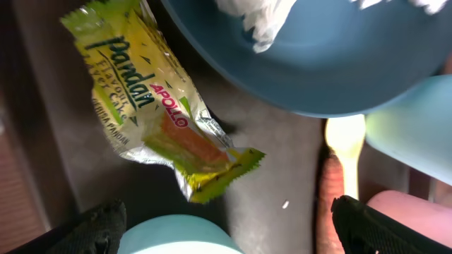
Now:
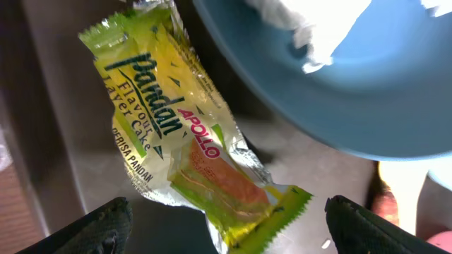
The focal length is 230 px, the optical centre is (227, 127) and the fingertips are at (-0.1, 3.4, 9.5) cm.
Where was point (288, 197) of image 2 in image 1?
[245, 157]
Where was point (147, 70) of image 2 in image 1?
[121, 50]
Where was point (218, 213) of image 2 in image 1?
[185, 165]
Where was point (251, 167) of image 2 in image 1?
[214, 134]
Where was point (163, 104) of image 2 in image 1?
[137, 81]
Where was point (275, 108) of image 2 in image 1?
[232, 81]
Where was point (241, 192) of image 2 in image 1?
[206, 154]
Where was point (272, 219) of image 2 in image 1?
[231, 172]
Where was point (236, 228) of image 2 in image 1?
[200, 175]
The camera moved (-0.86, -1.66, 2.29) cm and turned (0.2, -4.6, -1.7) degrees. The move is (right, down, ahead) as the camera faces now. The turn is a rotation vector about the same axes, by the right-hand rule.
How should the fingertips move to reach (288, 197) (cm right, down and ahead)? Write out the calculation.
Same point in image 1: (245, 157)
Lens distortion: small
Corrected for the turn = (245, 157) rotated by (-0.2, 4.6, 1.7) degrees = (263, 159)
Parallax in y = 159 - 197 = -38 px
Pixels from centre = 159 - 127 = 32 px
Depth = (focal length * move down - pixels from centre * move ahead) / parallax = (230 * (-1.66) - 32 * 2.29) / (-38) = (-381.8 - 73.28) / (-38) = -455.08 / (-38) = 12.0 cm
Right of the camera = (x - centre x) * depth / focal length = (288 - 227) * 12.0 / 230 = 3.2 cm
Down from the camera = (y - centre y) * depth / focal length = (197 - 127) * 12.0 / 230 = 3.7 cm
From the fingertips = (right, down, depth) - fingertips = (3.2, 3.7, 12.0) - (-0.1, 3.4, 9.5) = (3.3, 0.3, 2.5) cm
Would the fingertips close on that exact spot? no
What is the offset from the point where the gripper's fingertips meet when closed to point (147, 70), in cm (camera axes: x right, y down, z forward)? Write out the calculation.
Same point in image 1: (121, 50)
Lens distortion: small
Corrected for the turn = (121, 50) rotated by (-0.2, 4.6, 1.7) degrees = (145, 51)
Parallax in y = 51 - 70 = -19 px
Pixels from centre = 51 - 127 = -76 px
Depth = (focal length * move down - pixels from centre * move ahead) / parallax = (230 * (-1.66) - (-76) * 2.29) / (-19) = (-381.8 - (-174.04)) / (-19) = -207.76 / (-19) = 10.9 cm
Right of the camera = (x - centre x) * depth / focal length = (147 - 227) * 10.9 / 230 = -3.8 cm
Down from the camera = (y - centre y) * depth / focal length = (70 - 127) * 10.9 / 230 = -2.7 cm
From the fingertips = (right, down, depth) - fingertips = (-3.8, -2.7, 10.9) - (-0.1, 3.4, 9.5) = (-3.7, -6.1, 1.4) cm
Would the fingertips close on that exact spot? no
